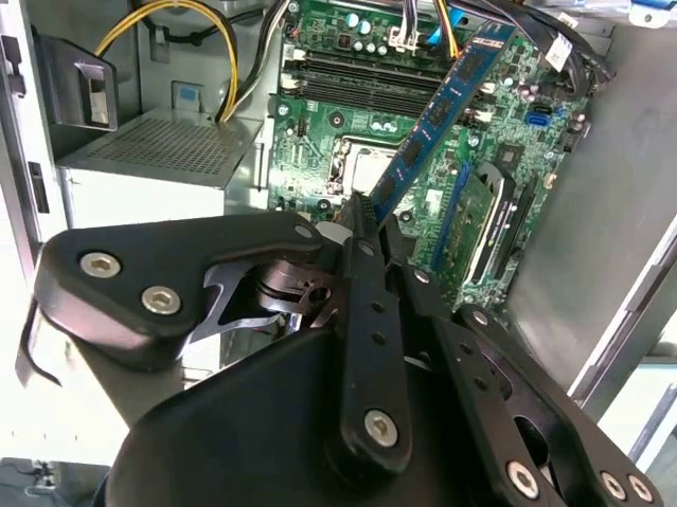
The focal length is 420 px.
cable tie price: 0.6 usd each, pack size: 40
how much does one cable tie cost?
one cable tie costs 0.6 usd.
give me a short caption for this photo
a robotic gripper working with a memory stick inside an open computer.
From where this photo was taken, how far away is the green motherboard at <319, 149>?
Around 13.6 inches
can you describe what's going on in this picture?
a black gripper is holding a long blue circuit stick with dark chips on it inside an open computer case. behind it there's a green board with slots and connectors, plus some bundled cables and a metal box with a perforated panel.
